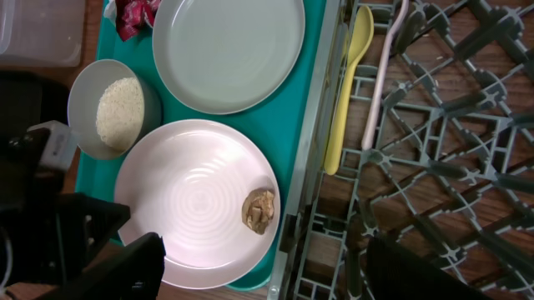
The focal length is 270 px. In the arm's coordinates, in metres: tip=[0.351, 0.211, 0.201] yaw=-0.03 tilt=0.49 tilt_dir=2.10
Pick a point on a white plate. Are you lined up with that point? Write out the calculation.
White plate: at (227, 42)
Going straight down, the gripper lands at: (307, 191)
Gap right in the picture ~ -0.107 m
Gap up in the picture ~ 0.156 m
Picture right, in the arm's axes = (cos(yaw), sin(yaw)) = (cos(-0.03), sin(-0.03)) = (1.000, -0.030)
Picture up, in the arm's axes = (-sin(yaw), cos(yaw)) = (0.030, 1.000)
Move = gap right * picture right + gap up * picture up = -0.107 * (1.000, -0.030) + 0.156 * (0.030, 1.000) = (-0.102, 0.159) m
Goal = tip + move = (0.351, 0.211) + (-0.102, 0.159) = (0.249, 0.370) m
Length of the move = sqrt((-0.102)**2 + 0.159**2) = 0.189 m
Lined up (within 0.02 m)? 0.189 >= 0.02, so no
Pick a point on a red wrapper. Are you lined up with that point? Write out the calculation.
Red wrapper: at (132, 24)
Going straight down, the gripper lands at: (307, 191)
Gap right in the picture ~ -0.219 m
Gap up in the picture ~ 0.179 m
Picture right, in the arm's axes = (cos(yaw), sin(yaw)) = (cos(-0.03), sin(-0.03)) = (1.000, -0.030)
Picture up, in the arm's axes = (-sin(yaw), cos(yaw)) = (0.030, 1.000)
Move = gap right * picture right + gap up * picture up = -0.219 * (1.000, -0.030) + 0.179 * (0.030, 1.000) = (-0.214, 0.186) m
Goal = tip + move = (0.351, 0.211) + (-0.214, 0.186) = (0.137, 0.397) m
Length of the move = sqrt((-0.214)**2 + 0.186**2) = 0.284 m
Lined up (within 0.02 m)? 0.284 >= 0.02, so no
